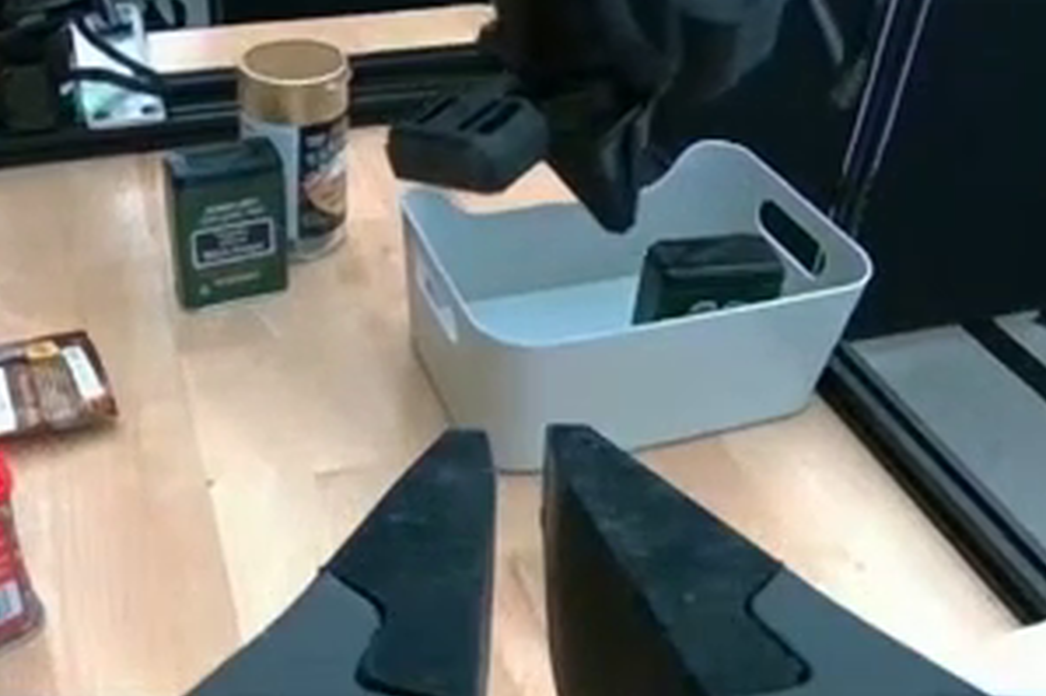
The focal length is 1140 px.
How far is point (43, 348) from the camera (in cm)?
54.8
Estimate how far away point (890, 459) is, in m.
0.516
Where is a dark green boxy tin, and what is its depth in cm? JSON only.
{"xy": [222, 180], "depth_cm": 56.2}
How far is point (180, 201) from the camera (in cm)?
56.0
